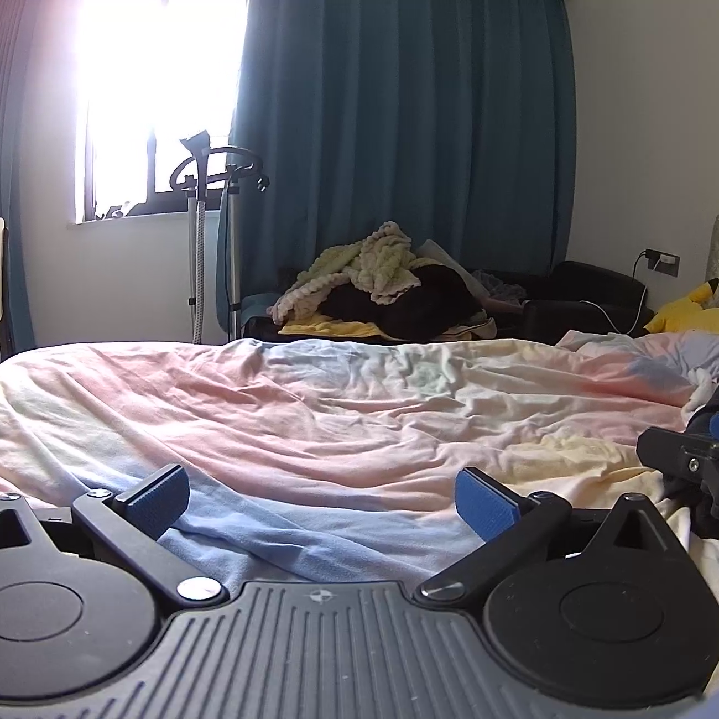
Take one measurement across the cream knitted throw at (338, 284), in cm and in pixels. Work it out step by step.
Actual size ≈ 55.4 cm
Edge pixels: (271, 315), (412, 251)
Size in pixels = √((412 - 271)² + (315 - 251)²) = 155 px
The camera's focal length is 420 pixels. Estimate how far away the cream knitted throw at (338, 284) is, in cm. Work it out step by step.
Distance = focal length × actual size / size in pixels = 420 × 55.4 / 155 = 150.1 cm
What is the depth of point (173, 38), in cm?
131.4
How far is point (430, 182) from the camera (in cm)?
160.7
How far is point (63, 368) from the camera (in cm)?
52.1
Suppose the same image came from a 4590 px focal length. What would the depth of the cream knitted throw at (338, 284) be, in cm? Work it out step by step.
Distance = focal length × actual size / size in pixels = 4590 × 55.4 / 155 = 1640.6 cm
